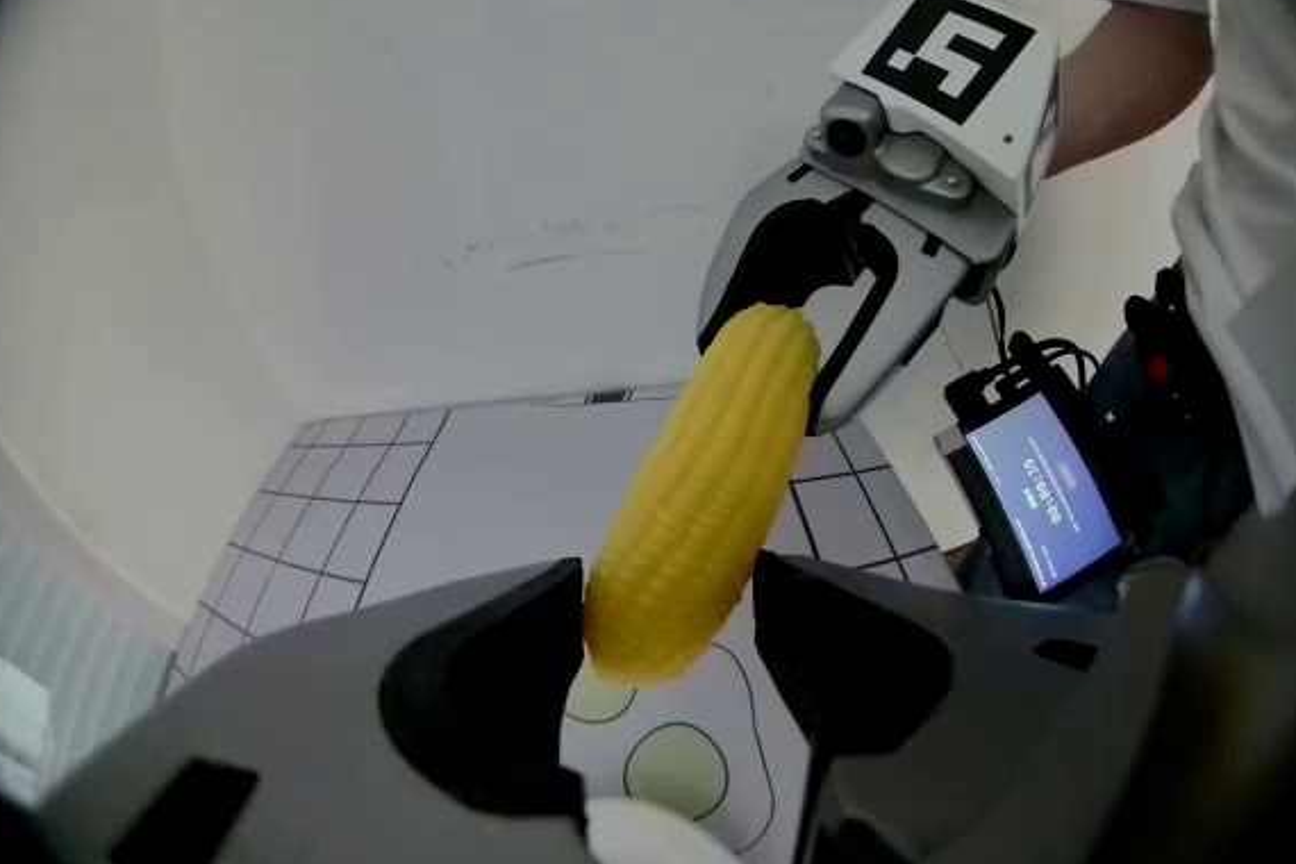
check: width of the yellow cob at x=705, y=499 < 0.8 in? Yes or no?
No

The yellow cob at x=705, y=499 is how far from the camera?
It's roughly 9.1 cm from the lens.

